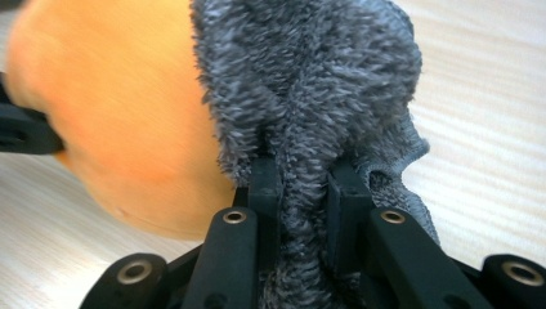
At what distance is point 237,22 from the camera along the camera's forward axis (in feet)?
0.270

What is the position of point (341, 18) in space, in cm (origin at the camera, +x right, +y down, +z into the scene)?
(2.1, -4.0, 8.3)

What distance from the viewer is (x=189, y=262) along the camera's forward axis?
67mm

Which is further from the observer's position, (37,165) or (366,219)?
(37,165)

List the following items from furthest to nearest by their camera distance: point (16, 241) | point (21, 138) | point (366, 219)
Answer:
point (16, 241)
point (21, 138)
point (366, 219)

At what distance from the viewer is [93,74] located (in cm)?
11.6

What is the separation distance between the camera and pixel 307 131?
0.086 m

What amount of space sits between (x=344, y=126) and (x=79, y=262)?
0.578 feet

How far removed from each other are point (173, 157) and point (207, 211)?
0.028 m

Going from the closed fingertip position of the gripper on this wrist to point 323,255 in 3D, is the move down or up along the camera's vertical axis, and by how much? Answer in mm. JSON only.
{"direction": "down", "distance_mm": 24}

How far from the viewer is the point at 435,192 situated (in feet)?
0.576

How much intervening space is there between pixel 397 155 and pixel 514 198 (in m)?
0.122

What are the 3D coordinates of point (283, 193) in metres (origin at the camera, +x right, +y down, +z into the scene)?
(0.004, 0.012, 0.087)

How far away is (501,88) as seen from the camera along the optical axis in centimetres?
21.2

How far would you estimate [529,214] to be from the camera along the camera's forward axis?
0.547ft

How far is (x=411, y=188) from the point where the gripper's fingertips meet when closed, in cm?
10.4

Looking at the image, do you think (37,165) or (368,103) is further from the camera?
(37,165)

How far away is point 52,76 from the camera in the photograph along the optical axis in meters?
0.116

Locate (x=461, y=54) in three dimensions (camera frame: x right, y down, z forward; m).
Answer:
(0.156, -0.082, 0.230)

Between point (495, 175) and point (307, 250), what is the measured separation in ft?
0.538

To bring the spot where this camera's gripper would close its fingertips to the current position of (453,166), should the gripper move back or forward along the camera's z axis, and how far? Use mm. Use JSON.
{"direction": "forward", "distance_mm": 71}

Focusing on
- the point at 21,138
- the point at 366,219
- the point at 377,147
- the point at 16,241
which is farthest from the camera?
the point at 16,241

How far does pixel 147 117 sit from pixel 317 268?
89 mm

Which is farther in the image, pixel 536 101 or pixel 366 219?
pixel 536 101

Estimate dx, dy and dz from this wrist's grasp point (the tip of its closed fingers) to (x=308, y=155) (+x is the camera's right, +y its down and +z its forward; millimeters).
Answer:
(2, -6, -27)

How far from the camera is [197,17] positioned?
82mm

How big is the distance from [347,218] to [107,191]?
110mm
